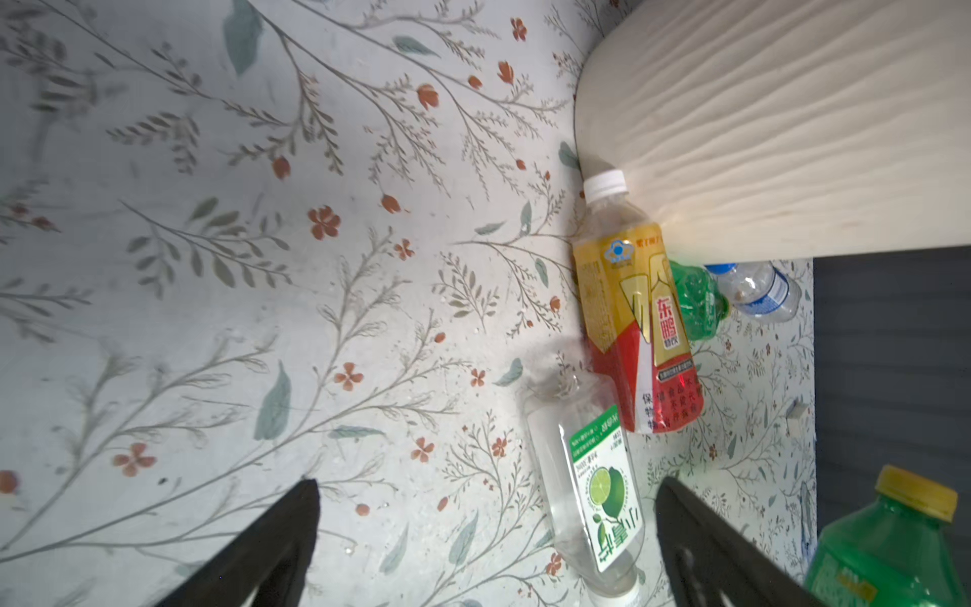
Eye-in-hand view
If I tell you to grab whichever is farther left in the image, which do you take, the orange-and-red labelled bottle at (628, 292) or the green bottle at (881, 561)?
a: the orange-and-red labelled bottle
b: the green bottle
a
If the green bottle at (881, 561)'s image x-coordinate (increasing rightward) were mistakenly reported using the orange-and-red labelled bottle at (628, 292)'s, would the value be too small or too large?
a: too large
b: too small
b
